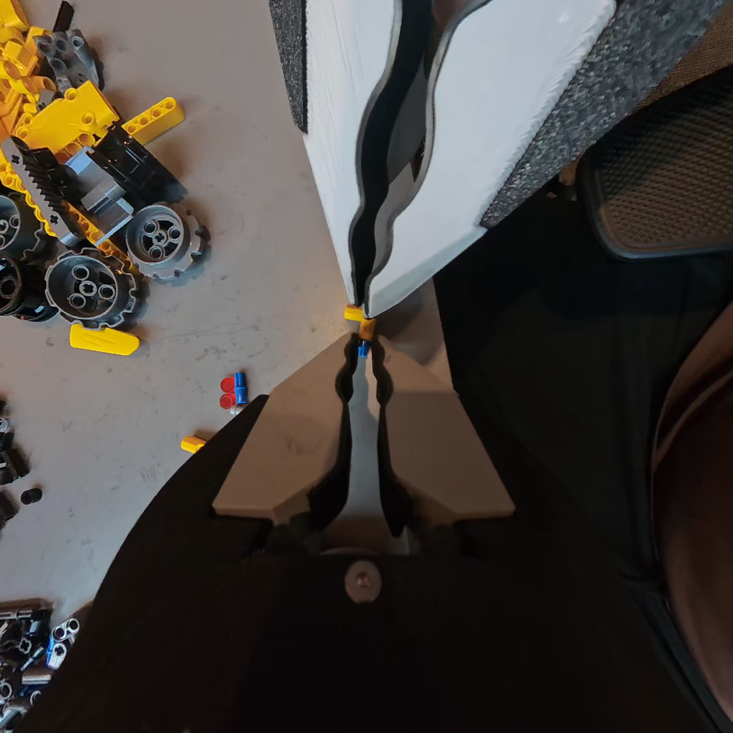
Query: Given point 609,510 and point 641,249, return the one closer to the camera.
Result: point 641,249
Query: Q: distance between point 695,473 and point 235,526? Roughly is fine. Spell it out.
Result: twenty-eight centimetres
Query: Is point 235,526 at less than 5 centimetres from the camera? (yes/no)
Result: no
Query: Point 76,79 closer than point 640,449? (yes/no)
Result: yes
